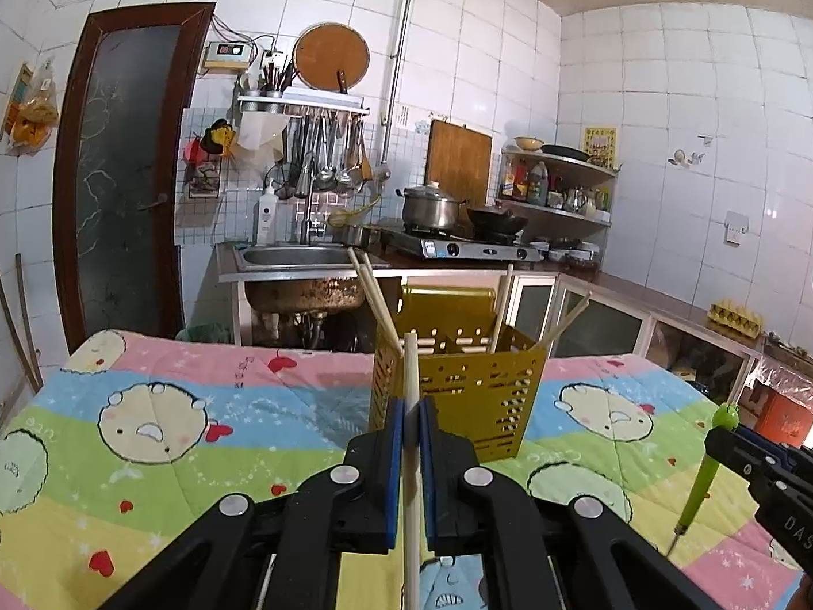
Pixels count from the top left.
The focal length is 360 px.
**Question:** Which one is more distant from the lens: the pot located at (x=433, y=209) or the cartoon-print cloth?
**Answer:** the pot

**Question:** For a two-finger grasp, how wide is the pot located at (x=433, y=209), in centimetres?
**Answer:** 25.2 cm

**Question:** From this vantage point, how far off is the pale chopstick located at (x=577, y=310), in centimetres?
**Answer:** 30.4 cm

